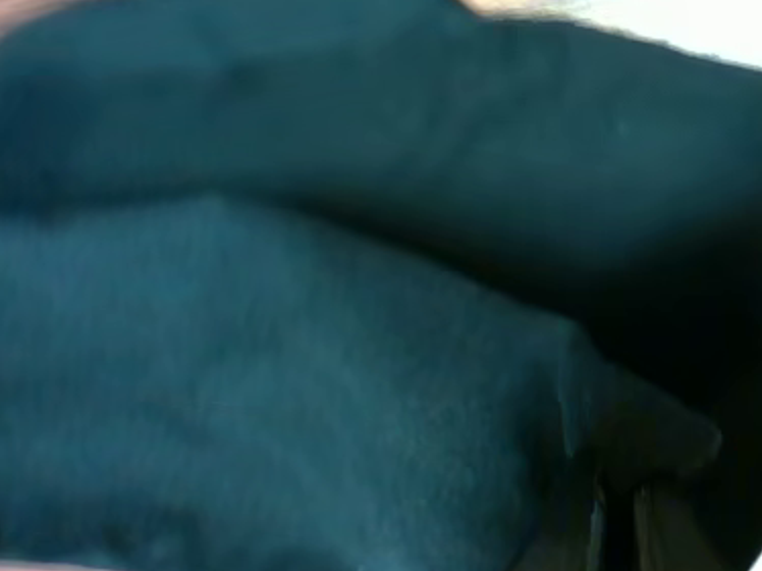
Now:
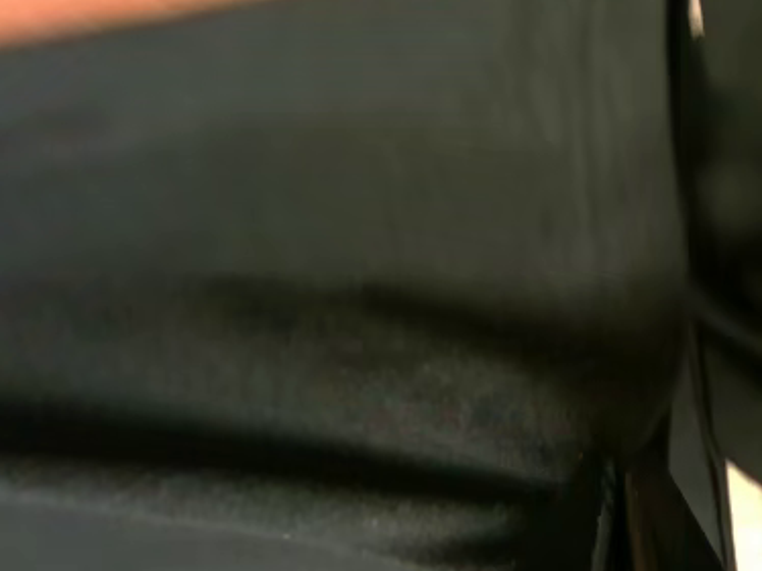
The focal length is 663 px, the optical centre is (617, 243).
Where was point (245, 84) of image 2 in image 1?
out of view
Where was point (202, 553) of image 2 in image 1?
[405, 303]
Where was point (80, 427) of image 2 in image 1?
[305, 175]
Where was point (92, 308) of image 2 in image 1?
[344, 61]
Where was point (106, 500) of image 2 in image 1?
[317, 249]
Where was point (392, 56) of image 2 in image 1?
out of view
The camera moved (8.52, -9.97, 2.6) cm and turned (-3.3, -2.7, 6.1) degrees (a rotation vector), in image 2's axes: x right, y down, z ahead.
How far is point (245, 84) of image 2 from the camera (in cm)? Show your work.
In image 1: out of view, so can't triangulate
Estimated depth: about 19.5 cm
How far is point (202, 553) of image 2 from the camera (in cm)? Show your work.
In image 1: (405, 303)
Lens distortion: small
With the camera's turn undone = (405, 303) rotated by (3.3, 2.7, -6.1) degrees = (445, 284)
Parallax in y = 284 - 553 = -269 px
Pixels from centre = 284 - 243 = 41 px
Depth = (focal length * move down - pixels from centre * move ahead) / parallax = (663 * (-9.97) - 41 * 2.6) / (-269) = (-6610.11 - 106.6) / (-269) = -6716.71 / (-269) = 25.0 cm
